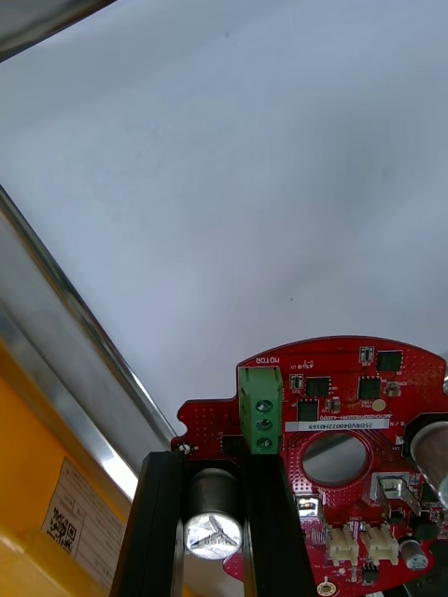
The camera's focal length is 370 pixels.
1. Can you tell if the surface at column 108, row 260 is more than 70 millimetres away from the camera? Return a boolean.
true
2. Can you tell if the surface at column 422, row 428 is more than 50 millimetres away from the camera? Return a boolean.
true
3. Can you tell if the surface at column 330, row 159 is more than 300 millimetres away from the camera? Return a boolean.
false
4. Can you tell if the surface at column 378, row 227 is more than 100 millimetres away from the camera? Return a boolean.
true
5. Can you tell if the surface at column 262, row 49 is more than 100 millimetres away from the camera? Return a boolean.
true
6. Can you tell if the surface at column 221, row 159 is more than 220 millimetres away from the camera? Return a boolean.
false
